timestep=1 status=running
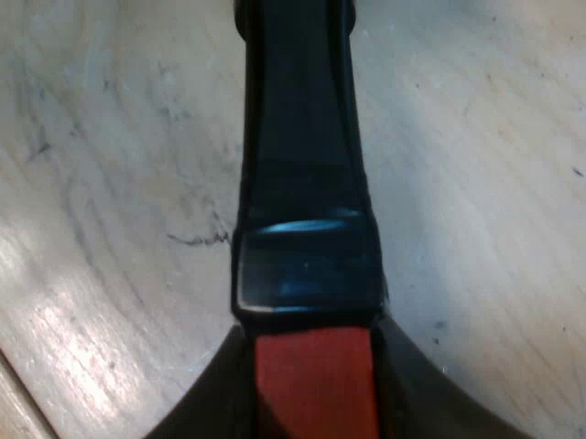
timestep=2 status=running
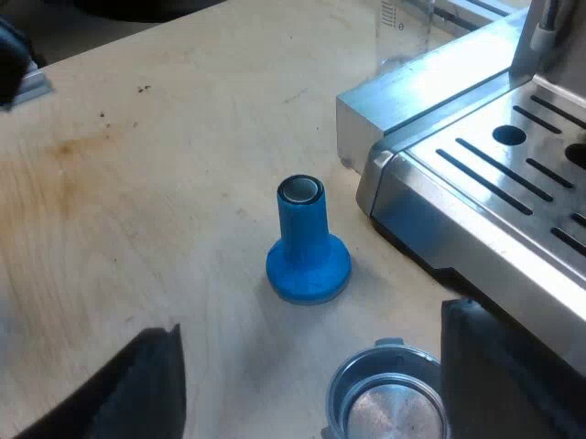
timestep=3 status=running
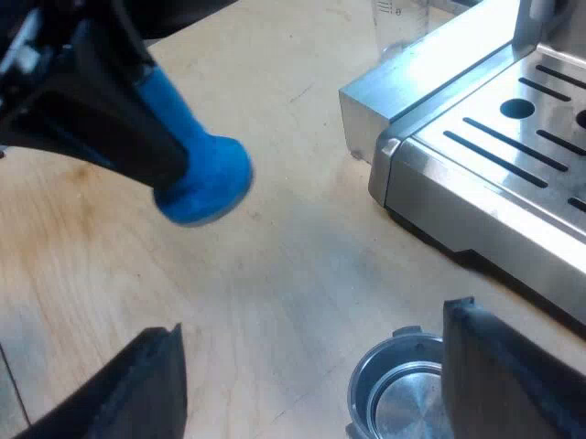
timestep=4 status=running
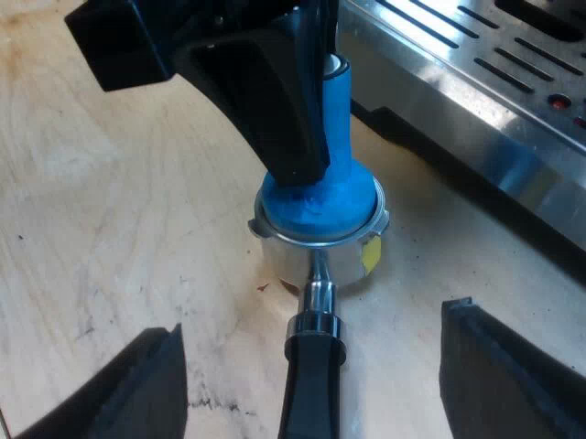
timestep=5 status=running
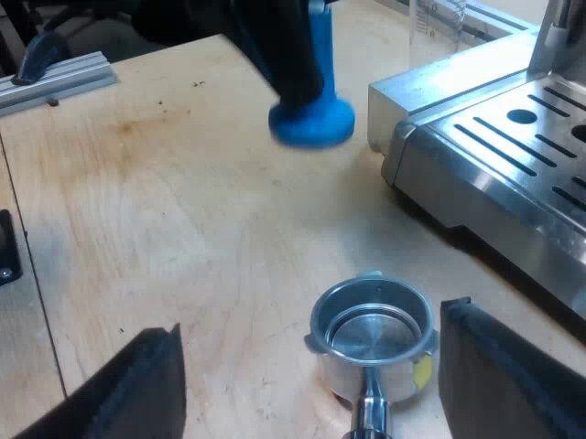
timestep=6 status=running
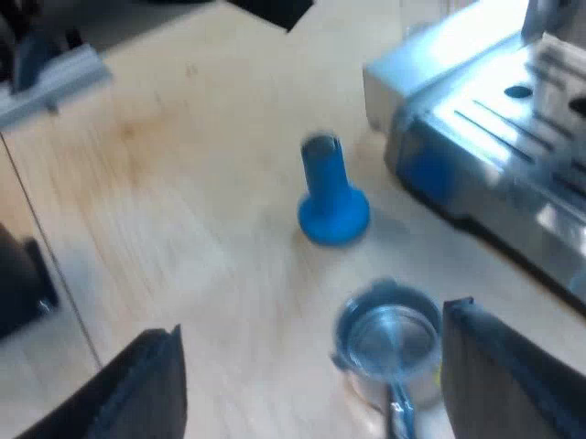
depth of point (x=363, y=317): 30.7 centimetres.
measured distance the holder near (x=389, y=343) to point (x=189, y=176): 22.9 centimetres.
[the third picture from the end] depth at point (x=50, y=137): 35.0 centimetres.
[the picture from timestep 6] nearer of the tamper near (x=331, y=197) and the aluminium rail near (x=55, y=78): The tamper.
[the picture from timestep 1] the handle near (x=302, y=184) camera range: 9.4 centimetres.
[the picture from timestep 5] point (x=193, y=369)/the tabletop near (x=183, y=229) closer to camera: Point (x=193, y=369).
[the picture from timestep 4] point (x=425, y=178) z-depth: 31.6 centimetres.
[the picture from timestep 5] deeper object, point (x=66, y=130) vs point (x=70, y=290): Point (x=66, y=130).
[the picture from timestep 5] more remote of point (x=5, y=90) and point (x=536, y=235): Point (x=5, y=90).
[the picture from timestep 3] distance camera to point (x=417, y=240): 34.1 centimetres.
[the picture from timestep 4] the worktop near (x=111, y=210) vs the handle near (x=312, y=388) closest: The handle.
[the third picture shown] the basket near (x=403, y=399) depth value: 25.6 centimetres.
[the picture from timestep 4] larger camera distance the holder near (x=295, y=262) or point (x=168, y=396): The holder near (x=295, y=262).
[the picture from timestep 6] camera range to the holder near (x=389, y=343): 30.7 centimetres.
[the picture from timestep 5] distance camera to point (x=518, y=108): 36.9 centimetres.
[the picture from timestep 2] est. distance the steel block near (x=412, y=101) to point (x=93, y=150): 24.7 centimetres.
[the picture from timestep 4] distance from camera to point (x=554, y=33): 30.9 centimetres.
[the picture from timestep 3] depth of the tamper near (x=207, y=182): 25.1 centimetres.
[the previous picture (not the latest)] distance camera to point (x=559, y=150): 33.1 centimetres.
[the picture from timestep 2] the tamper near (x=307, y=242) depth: 30.2 centimetres.
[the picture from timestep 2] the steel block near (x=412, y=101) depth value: 36.5 centimetres.
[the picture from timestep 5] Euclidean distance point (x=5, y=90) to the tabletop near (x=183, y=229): 27.2 centimetres.
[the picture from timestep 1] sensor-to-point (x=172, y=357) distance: 16.7 centimetres.
